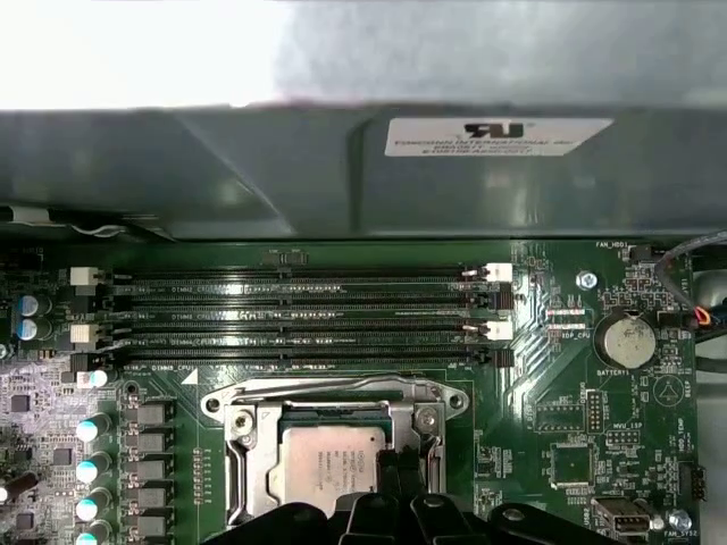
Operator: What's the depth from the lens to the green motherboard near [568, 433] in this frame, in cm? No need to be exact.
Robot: It's roughly 18 cm from the lens.
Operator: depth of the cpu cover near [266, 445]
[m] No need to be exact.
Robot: About 0.17 m.
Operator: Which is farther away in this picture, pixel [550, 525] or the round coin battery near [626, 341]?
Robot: Farther: the round coin battery near [626, 341]
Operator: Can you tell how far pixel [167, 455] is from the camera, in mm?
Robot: I'd say 171 mm.
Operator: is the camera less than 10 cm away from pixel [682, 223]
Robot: No
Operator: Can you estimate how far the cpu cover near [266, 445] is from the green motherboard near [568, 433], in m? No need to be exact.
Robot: About 0.12 m, straight-line.
